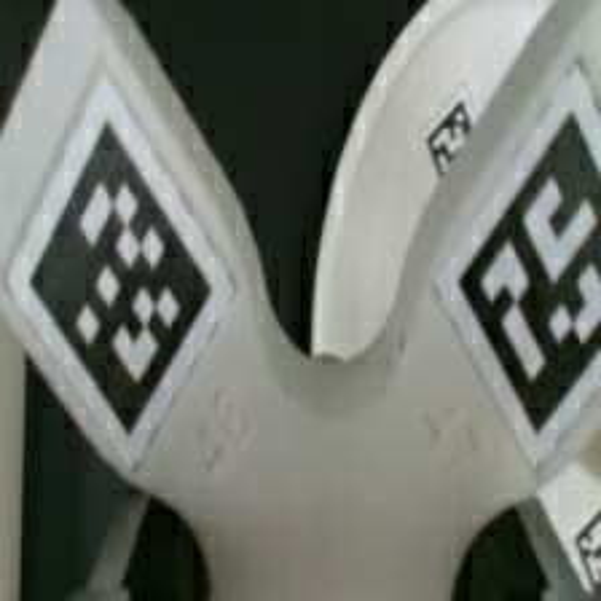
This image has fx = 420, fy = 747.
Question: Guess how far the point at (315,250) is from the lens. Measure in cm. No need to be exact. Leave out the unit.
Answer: 21

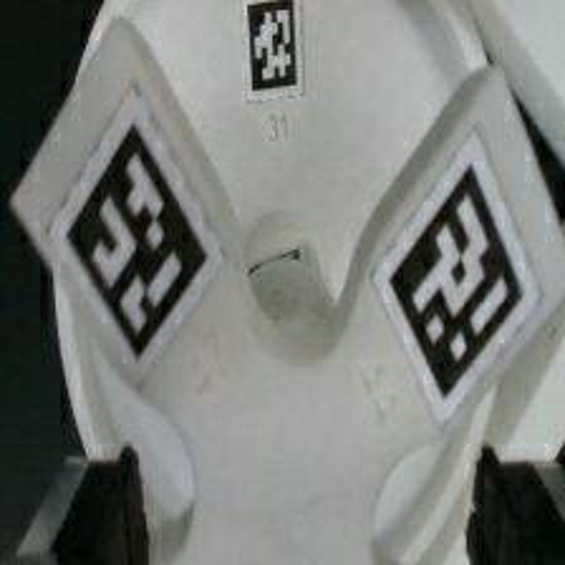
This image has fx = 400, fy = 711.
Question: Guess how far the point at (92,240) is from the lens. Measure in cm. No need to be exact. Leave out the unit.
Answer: 8

